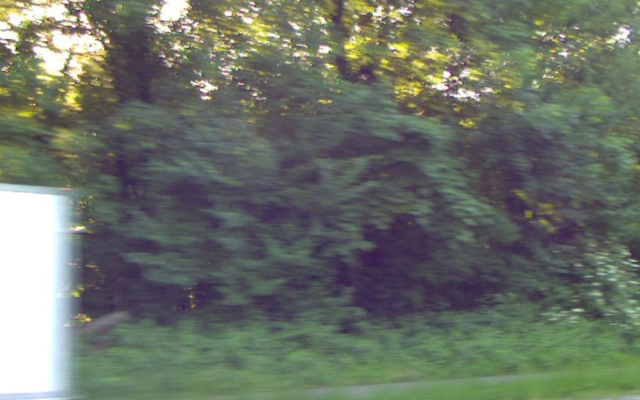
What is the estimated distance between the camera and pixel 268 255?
51.0 ft

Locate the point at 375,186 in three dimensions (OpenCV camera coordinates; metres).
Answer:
(1.15, -0.26, 17.23)

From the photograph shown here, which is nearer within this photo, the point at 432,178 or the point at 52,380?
the point at 52,380

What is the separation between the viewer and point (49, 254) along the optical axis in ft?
19.3

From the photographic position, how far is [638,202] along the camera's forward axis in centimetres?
2271

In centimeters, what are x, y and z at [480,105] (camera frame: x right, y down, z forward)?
(359, -204, 1874)

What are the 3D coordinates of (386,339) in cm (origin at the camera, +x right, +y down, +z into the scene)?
(142, 296, 1739)

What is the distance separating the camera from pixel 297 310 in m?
16.3

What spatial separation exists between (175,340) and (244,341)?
1.71 m

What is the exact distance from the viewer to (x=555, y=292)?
70.6 feet

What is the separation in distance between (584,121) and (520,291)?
4.40m

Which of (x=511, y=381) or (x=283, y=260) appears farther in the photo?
(x=283, y=260)

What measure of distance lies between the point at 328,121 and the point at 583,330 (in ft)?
29.7

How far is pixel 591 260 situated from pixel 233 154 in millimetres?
11509

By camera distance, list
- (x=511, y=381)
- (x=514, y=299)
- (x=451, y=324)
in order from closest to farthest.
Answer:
1. (x=511, y=381)
2. (x=451, y=324)
3. (x=514, y=299)

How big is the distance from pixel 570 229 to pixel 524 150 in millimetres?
4748

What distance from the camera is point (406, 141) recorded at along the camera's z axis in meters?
16.6

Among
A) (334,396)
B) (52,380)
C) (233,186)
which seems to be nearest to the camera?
(52,380)

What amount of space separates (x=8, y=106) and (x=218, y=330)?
6.60m

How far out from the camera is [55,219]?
232 inches

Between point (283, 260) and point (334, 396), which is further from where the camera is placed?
point (283, 260)

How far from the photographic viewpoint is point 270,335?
49.6 ft

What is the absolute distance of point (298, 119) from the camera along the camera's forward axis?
16124 mm
